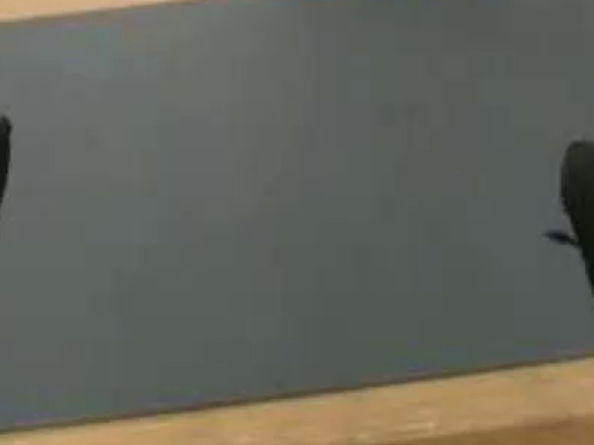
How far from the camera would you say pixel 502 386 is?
233 millimetres

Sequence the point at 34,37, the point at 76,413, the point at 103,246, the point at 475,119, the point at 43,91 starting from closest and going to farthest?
the point at 76,413, the point at 103,246, the point at 475,119, the point at 43,91, the point at 34,37

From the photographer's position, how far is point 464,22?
48.0cm

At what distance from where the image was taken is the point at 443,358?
0.24 metres

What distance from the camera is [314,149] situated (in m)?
0.35

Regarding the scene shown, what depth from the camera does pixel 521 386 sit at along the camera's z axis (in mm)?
232

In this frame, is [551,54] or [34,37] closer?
[551,54]

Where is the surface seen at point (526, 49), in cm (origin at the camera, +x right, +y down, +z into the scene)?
(13.4, -7.7, 43.3)

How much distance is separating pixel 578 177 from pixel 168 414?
146mm

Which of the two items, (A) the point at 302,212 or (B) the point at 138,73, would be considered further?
(B) the point at 138,73

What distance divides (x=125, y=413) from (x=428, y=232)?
132 mm

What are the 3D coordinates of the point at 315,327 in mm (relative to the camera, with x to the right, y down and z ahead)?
(6, 27, 254)

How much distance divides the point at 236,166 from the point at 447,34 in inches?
7.22

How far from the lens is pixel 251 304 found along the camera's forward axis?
0.26 m

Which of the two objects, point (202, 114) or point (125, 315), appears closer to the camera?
point (125, 315)

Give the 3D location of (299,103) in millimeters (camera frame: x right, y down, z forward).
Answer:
(1, -50, 398)

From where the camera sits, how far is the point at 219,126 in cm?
38.0

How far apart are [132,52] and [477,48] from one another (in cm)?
22.4

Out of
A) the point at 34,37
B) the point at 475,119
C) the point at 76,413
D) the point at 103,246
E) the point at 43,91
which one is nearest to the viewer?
the point at 76,413

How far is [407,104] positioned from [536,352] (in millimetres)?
167

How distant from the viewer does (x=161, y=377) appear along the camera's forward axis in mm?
239

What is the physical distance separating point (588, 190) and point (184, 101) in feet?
1.03

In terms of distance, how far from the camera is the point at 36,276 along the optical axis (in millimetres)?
284
